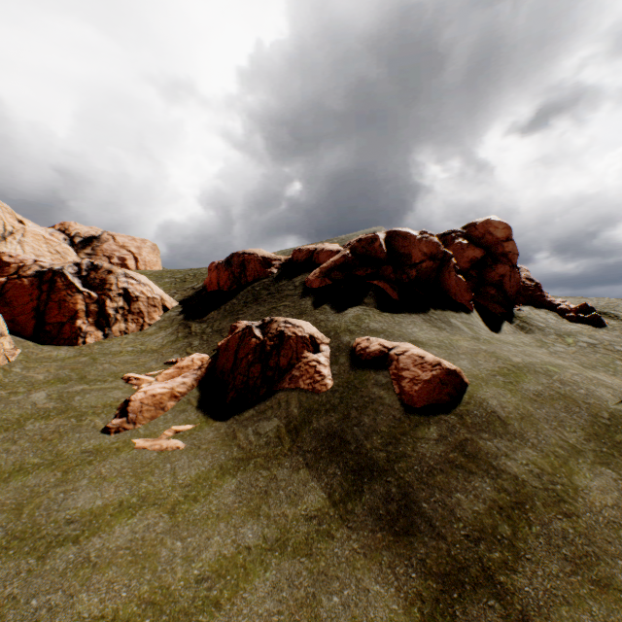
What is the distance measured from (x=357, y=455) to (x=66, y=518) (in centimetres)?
868

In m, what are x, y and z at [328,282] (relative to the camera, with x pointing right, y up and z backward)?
(1.21, 1.93, -20.94)

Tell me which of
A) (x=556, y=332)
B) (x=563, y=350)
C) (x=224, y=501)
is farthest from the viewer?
(x=556, y=332)

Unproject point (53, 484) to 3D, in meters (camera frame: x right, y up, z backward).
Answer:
(-8.23, -5.56, -9.96)

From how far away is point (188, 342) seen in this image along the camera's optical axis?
20.5m

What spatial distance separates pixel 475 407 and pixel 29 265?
28485 millimetres

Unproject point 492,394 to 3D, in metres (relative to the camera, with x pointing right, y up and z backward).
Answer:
(6.77, -3.10, -11.62)

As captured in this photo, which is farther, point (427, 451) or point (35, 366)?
point (35, 366)

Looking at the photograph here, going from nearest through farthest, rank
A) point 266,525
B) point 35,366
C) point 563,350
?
point 266,525 → point 35,366 → point 563,350

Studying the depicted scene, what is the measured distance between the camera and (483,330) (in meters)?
19.4

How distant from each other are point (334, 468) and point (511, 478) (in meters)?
5.13

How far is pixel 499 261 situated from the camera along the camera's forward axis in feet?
90.1

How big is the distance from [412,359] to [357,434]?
13.2 feet

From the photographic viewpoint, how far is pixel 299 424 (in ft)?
39.3

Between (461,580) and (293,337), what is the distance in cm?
1046

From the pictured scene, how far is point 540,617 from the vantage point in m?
6.39

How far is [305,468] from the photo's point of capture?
10.4 metres

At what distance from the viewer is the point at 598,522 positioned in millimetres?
8062

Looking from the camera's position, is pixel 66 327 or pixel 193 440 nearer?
pixel 193 440

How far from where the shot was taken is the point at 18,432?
12047 mm

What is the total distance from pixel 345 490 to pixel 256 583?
3.28 metres

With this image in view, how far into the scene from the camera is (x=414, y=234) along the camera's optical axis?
2158 cm

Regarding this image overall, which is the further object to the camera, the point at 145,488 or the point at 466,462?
the point at 145,488
